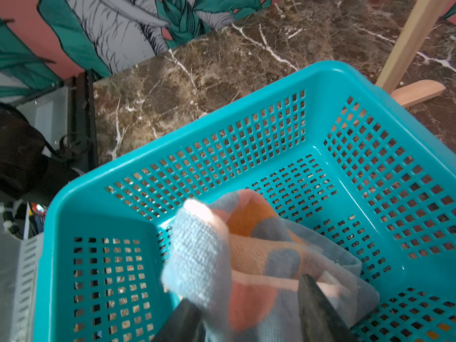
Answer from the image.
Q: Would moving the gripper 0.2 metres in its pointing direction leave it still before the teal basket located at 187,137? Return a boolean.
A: false
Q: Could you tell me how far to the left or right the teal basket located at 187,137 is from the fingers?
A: About 0.069 metres to the left.
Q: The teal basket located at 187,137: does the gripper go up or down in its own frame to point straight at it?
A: The gripper should go up.
